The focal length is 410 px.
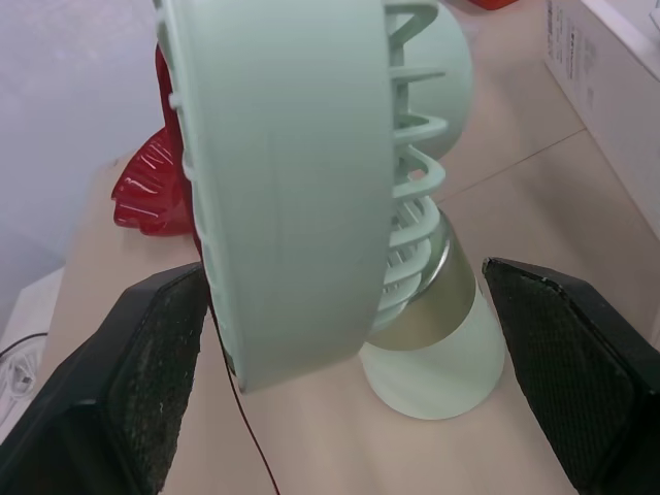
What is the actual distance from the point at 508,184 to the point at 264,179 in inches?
10.89

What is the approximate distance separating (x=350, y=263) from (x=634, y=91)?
236mm

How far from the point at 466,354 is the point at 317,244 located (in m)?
0.143

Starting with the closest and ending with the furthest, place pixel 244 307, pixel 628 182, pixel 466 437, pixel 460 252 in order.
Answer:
pixel 244 307 → pixel 460 252 → pixel 466 437 → pixel 628 182

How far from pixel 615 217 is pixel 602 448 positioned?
23.1 centimetres

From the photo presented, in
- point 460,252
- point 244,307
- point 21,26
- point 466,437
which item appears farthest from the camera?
point 21,26

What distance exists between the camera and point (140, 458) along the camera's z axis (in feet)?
0.200

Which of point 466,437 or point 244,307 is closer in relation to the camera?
point 244,307

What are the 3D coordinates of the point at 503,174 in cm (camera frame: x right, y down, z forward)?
(12.8, -5.3, 30.1)

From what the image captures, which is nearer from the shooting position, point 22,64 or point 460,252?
point 460,252

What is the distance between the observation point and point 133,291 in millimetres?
74

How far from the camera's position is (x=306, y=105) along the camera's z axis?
5.2 cm

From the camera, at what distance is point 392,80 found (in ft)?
0.190

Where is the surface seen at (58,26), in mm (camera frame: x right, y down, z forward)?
(-409, -327, 597)

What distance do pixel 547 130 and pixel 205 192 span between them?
328mm

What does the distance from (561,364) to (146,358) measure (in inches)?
2.79

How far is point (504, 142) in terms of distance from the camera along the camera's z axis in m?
0.322

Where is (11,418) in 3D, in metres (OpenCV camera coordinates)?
(-0.395, 0.213, 0.491)

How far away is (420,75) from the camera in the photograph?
0.208 ft

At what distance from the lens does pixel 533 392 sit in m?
0.080

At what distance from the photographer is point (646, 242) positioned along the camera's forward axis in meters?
0.229

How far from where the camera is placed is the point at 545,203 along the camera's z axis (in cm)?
27.1

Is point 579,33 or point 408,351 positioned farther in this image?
point 579,33
